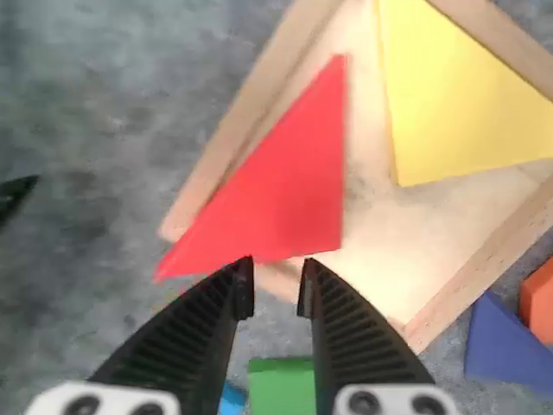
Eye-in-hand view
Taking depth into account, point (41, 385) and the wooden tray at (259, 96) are 19 cm apart.
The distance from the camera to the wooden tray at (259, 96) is 14 cm.
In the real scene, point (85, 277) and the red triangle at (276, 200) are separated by 10 cm, point to point.
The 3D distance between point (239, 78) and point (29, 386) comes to 20 cm.
